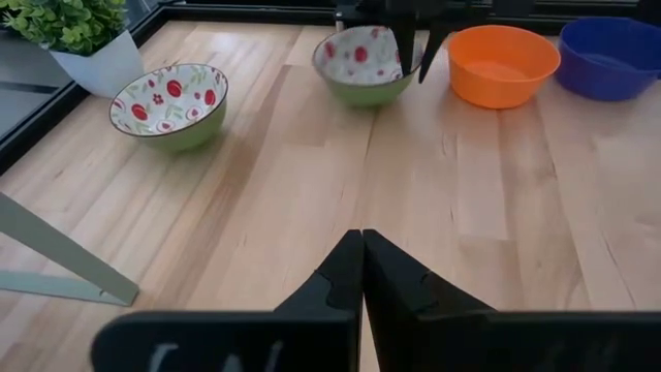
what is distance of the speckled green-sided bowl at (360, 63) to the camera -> 0.417 meters
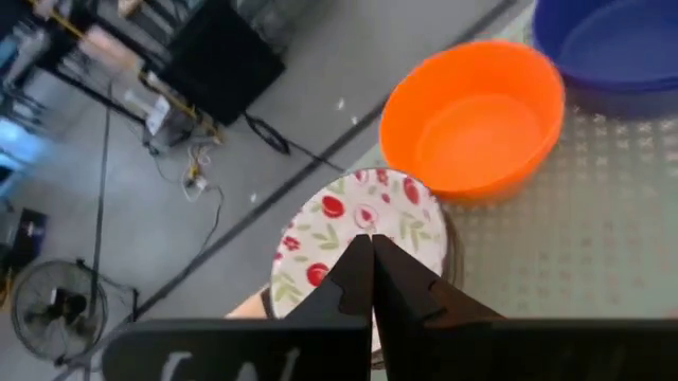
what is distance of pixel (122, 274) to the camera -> 2.339 meters
